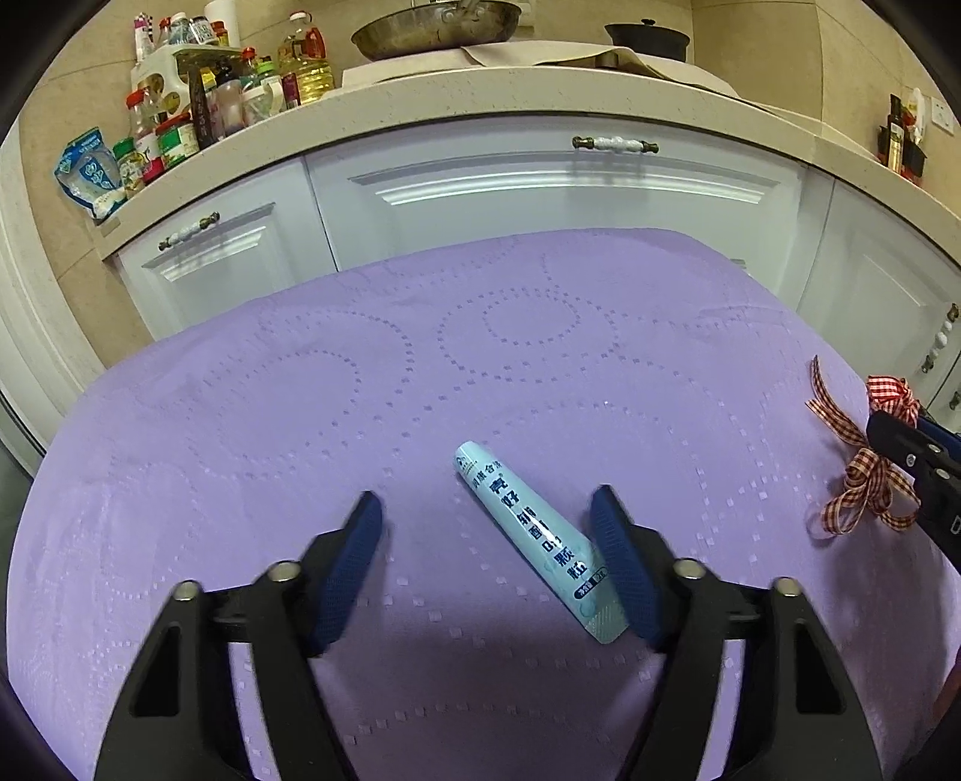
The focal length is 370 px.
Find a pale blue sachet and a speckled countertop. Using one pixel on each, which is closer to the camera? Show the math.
Pale blue sachet: at (534, 537), depth ≈ 11.7 cm
Speckled countertop: at (480, 97), depth ≈ 31.0 cm
Depths: 11.7 < 31.0
Answer: pale blue sachet
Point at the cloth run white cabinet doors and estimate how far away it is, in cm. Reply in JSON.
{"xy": [540, 199], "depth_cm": 42.8}
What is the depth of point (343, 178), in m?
0.375
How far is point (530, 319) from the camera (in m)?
0.217
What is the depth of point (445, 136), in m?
0.354
